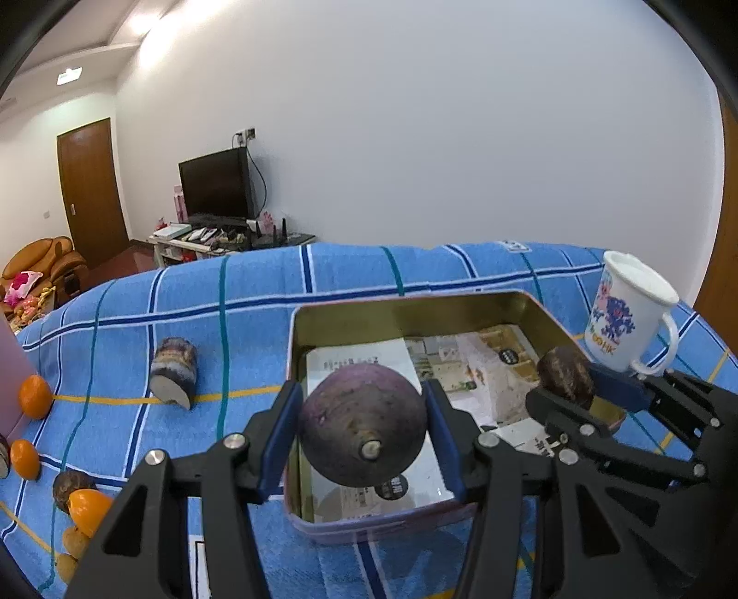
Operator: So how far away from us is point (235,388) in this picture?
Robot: 7.7 inches
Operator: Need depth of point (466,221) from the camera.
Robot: 42.6 inches
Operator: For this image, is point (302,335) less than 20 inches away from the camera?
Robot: yes
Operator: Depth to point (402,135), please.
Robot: 39.9 inches
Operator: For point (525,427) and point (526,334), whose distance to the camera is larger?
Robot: point (526,334)
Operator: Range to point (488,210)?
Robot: 39.8 inches
